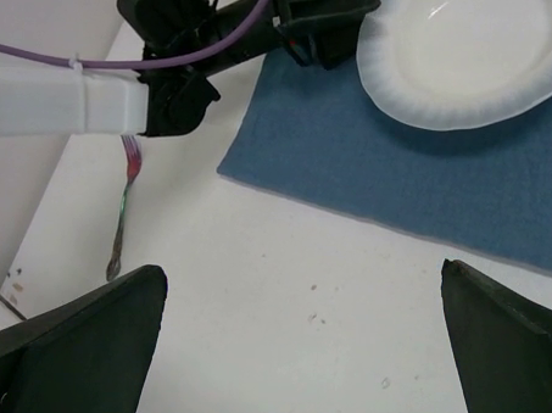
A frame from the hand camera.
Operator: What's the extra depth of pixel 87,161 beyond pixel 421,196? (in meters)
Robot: About 0.335 meters.
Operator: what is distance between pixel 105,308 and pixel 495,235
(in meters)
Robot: About 0.321 meters.
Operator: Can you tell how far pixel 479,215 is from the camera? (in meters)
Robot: About 0.369 meters.
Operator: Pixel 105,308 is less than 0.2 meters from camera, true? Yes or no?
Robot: Yes.
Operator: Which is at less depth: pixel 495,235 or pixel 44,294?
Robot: Pixel 495,235.
